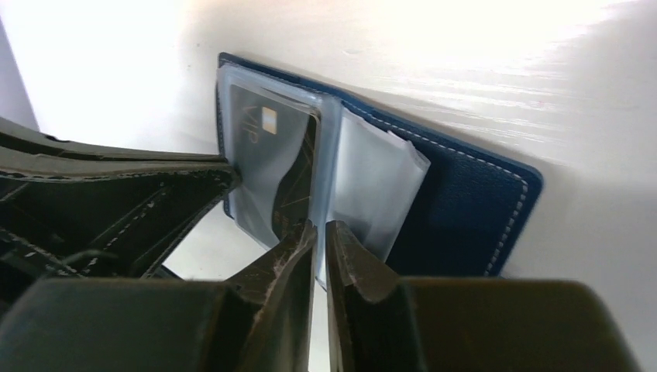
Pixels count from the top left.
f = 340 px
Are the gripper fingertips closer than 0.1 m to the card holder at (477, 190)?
yes

